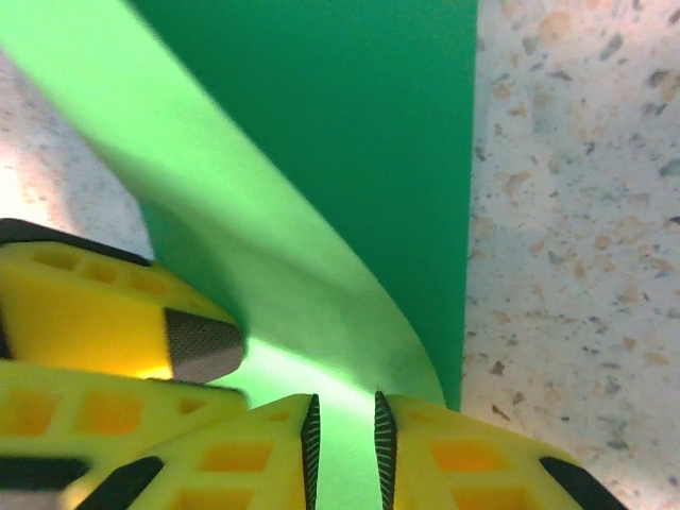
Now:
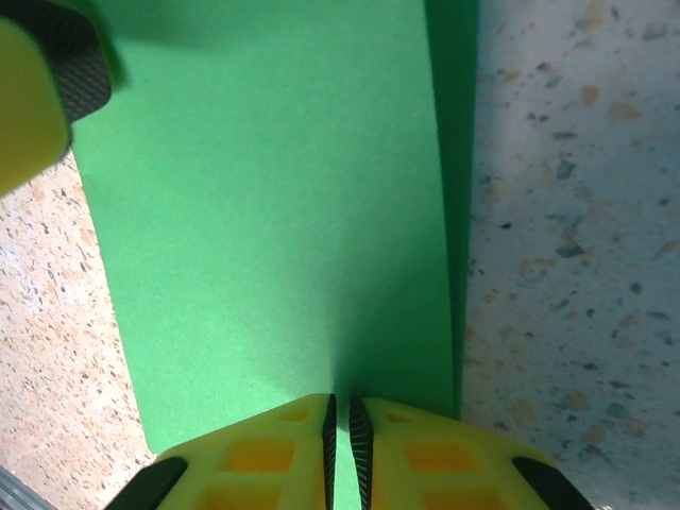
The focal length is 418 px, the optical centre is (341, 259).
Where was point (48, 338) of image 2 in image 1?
hidden
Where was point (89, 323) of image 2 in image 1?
hidden
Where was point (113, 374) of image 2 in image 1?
hidden
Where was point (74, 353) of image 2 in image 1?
hidden
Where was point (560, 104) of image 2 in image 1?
[607, 345]
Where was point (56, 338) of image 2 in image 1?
hidden
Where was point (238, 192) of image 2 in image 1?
[339, 359]
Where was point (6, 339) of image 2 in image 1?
hidden
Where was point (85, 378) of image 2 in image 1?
hidden
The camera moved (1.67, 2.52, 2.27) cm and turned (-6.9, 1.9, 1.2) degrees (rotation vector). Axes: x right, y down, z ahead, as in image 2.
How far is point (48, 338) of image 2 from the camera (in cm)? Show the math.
In image 1: hidden, so can't triangulate
Estimated depth ≈ 15.5 cm
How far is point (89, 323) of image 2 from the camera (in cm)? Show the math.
In image 1: hidden, so can't triangulate
Estimated depth ≈ 13.6 cm
